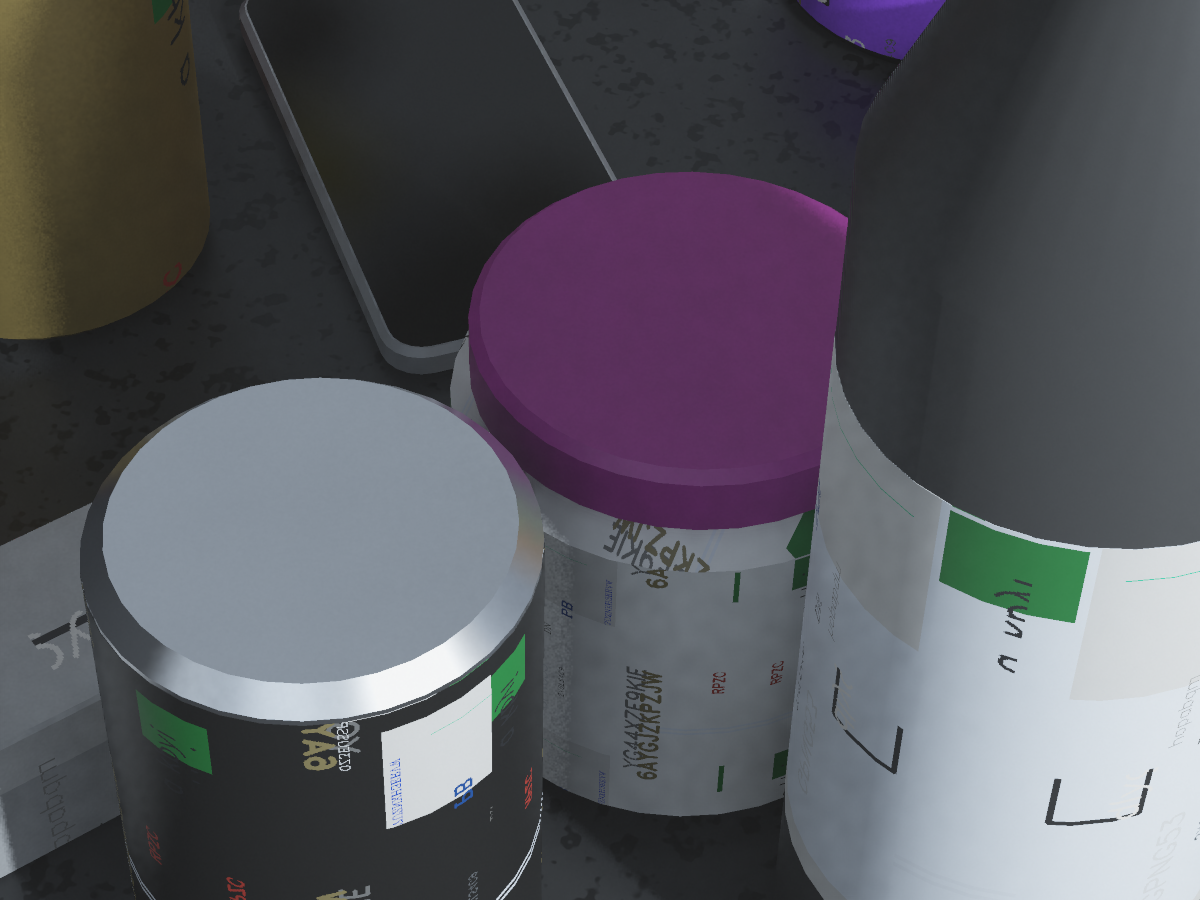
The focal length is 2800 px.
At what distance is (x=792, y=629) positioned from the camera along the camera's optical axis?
19.78 inches

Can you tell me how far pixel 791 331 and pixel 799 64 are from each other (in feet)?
0.73

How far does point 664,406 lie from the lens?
0.48 m

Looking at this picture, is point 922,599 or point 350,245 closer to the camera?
point 922,599

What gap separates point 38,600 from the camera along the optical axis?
53.0 centimetres

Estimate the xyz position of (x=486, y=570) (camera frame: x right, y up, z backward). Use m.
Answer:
(-0.018, -0.019, -0.439)

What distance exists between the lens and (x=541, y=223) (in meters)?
0.52

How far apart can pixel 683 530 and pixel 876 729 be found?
0.202 ft

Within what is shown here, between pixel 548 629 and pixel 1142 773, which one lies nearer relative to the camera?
pixel 1142 773

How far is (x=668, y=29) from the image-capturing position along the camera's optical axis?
71.6 cm

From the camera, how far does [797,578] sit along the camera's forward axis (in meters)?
0.49

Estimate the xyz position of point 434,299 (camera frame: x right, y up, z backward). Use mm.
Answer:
(-37, 34, -632)

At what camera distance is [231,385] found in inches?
24.54

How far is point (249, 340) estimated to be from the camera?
63.3 centimetres

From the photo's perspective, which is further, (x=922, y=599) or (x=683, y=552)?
(x=683, y=552)

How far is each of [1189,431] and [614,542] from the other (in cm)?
13.7

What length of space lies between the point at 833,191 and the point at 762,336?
0.18 m
